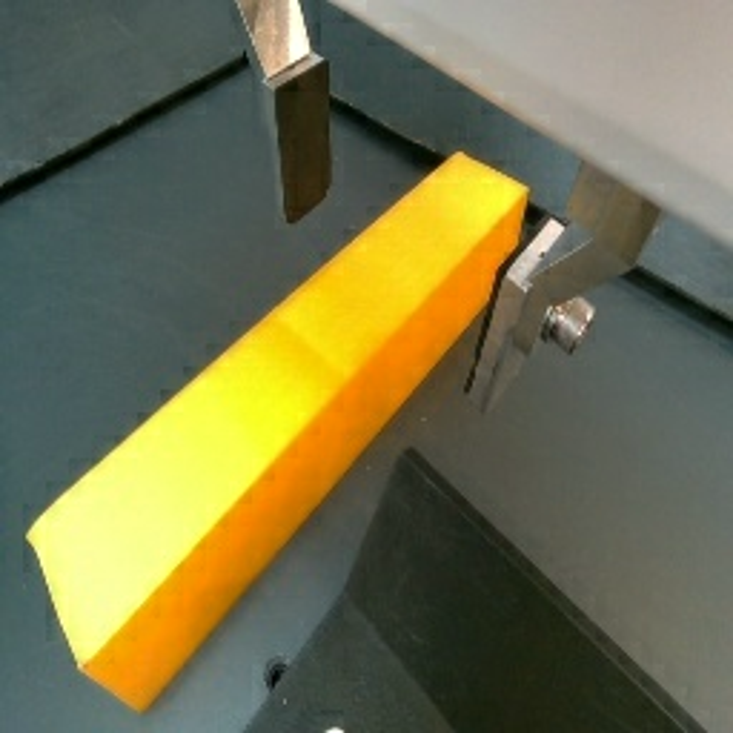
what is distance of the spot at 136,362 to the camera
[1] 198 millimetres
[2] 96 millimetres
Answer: 1
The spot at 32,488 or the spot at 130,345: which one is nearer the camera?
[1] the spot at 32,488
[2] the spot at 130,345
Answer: 1
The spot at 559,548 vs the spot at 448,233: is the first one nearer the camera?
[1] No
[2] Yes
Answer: 2
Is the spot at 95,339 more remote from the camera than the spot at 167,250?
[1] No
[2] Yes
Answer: 1
